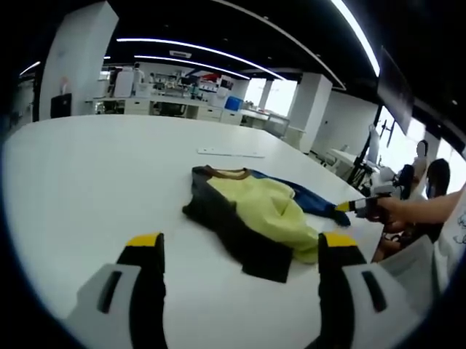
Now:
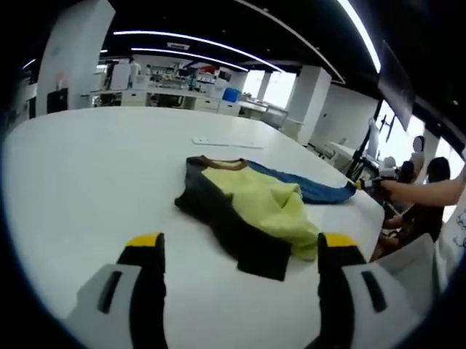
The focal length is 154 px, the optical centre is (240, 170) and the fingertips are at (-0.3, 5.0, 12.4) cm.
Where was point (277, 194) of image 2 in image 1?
[277, 201]
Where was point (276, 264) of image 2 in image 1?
[278, 267]
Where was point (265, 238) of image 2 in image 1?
[267, 243]
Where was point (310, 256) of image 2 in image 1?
[311, 259]
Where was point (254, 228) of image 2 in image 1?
[257, 233]
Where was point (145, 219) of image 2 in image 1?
[148, 224]
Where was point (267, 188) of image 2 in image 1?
[268, 196]
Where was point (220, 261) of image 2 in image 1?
[226, 265]
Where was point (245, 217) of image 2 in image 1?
[248, 223]
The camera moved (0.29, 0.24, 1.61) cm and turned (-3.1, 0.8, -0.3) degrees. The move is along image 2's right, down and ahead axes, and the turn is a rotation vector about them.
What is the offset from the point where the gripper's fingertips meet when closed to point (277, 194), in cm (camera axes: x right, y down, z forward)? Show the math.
Same point in image 1: (277, 201)
Lens distortion: small
Corrected for the turn = (277, 201) rotated by (3.1, -0.8, 0.3) degrees = (274, 193)
Disparity in x = 274 - 277 = -3 px, too small to triangulate
Estimated depth: about 25.8 cm
Right of the camera: about 6.5 cm
Down from the camera: about 4.2 cm
Offset = (right, down, depth) - fingertips = (6.5, 4.2, 25.8) - (-0.3, 5.0, 12.4) = (6.8, -0.8, 13.4) cm
Would the fingertips close on that exact spot? no
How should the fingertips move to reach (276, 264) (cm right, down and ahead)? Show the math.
Same point in image 1: (278, 267)
Lens distortion: too large to triangulate
Estimated depth: about 19.7 cm
Right of the camera: about 5.5 cm
Down from the camera: about 14.3 cm
Offset = (right, down, depth) - fingertips = (5.5, 14.3, 19.7) - (-0.3, 5.0, 12.4) = (5.8, 9.3, 7.3) cm
Would the fingertips close on that exact spot? no
